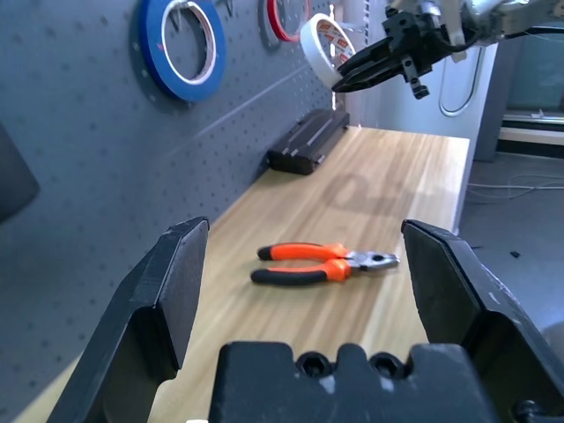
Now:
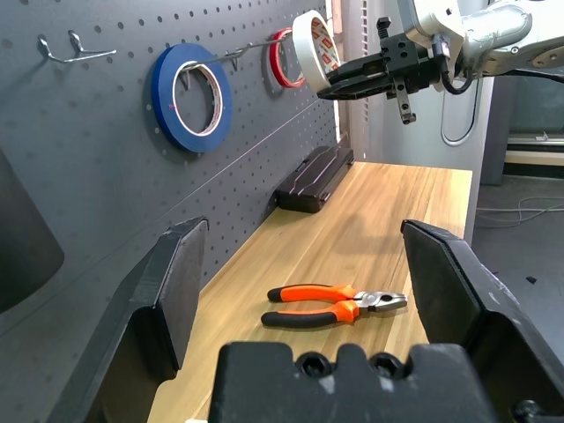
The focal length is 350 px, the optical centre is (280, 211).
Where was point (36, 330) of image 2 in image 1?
[15, 275]
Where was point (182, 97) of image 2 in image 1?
[173, 39]
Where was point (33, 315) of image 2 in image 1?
[12, 260]
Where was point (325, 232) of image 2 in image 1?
[318, 193]
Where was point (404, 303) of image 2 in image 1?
[396, 264]
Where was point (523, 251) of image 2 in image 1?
[509, 227]
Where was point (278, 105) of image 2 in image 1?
[275, 60]
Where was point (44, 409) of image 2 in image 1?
[26, 355]
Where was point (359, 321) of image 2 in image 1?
[350, 280]
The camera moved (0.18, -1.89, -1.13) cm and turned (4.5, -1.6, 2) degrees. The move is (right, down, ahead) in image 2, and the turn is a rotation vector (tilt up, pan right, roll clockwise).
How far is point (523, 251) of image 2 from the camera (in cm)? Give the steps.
Same point in image 1: (509, 227)
Lens distortion: small
Without the rotation = (509, 227) rotated by (-4.5, 1.6, -2) degrees = (526, 247)
Disparity in y = 247 − 251 = -4 px, too small to triangulate
Estimated depth ≈ 122.8 cm
